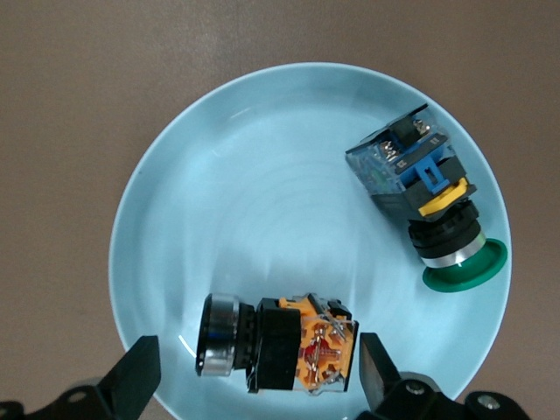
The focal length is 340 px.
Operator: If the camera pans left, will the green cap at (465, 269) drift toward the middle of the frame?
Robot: no
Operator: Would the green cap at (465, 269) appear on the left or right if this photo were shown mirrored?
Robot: left
